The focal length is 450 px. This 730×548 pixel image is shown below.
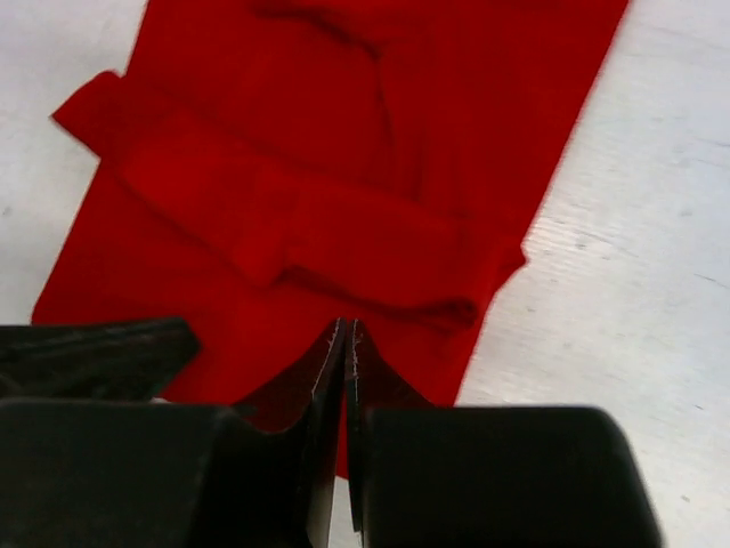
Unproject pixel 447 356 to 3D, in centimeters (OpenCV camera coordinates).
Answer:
(3.7, 3.4, 20.0)

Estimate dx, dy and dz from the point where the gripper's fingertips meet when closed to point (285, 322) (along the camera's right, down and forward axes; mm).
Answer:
(-32, 3, 66)

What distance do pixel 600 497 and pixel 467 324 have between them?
0.161 m

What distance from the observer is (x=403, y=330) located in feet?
0.671

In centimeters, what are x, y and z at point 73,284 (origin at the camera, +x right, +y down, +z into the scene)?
(-15.2, 0.2, 23.1)

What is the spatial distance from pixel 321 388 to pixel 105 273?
190 mm

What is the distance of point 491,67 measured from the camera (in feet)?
0.653

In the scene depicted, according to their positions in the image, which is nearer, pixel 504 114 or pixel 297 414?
pixel 297 414

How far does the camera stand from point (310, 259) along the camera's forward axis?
0.642 ft

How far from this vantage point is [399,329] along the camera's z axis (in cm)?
20.5

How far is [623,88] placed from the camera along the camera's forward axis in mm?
200

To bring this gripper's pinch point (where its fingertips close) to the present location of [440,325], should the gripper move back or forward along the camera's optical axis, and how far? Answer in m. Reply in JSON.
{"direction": "forward", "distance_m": 0.047}

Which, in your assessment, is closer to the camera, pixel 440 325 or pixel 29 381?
pixel 29 381

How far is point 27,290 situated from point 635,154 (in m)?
0.319

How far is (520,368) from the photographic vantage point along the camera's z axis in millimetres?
217

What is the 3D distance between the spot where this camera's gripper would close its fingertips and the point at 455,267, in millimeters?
58

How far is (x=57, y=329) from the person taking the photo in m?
0.141

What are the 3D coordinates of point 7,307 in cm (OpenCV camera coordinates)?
(-19.9, 1.5, 24.6)

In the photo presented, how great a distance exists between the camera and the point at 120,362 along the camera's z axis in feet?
0.484

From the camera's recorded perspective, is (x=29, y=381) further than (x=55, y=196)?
No

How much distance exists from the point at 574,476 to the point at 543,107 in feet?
0.671

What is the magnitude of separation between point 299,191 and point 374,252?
0.044 meters

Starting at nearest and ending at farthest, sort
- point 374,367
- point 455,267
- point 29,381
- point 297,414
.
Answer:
point 297,414, point 374,367, point 29,381, point 455,267

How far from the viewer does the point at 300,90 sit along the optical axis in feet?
0.697

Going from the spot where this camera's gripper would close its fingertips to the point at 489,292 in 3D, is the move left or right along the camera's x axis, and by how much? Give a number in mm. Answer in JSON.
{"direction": "right", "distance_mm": 56}

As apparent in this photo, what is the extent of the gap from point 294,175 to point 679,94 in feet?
0.578

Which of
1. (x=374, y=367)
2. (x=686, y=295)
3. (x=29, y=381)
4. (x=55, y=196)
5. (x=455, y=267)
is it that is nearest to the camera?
(x=374, y=367)
